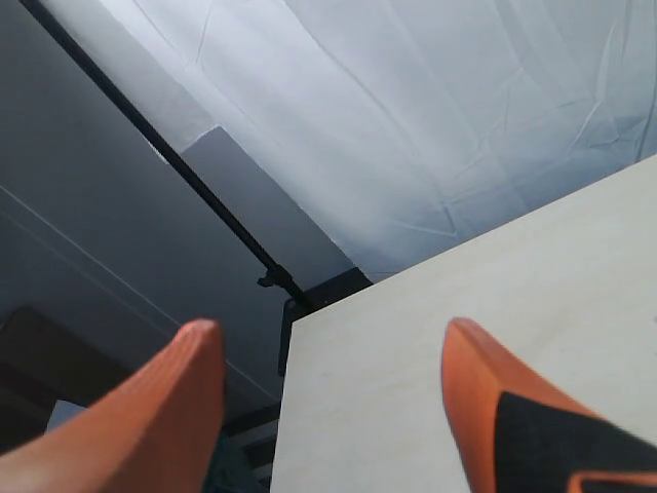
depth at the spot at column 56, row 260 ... 113.5 centimeters
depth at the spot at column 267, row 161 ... 79.7 centimeters
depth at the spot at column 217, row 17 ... 66.3 centimeters
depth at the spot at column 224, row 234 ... 106.5 centimeters
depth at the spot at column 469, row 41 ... 65.3 centimeters
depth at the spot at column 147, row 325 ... 127.0 centimeters
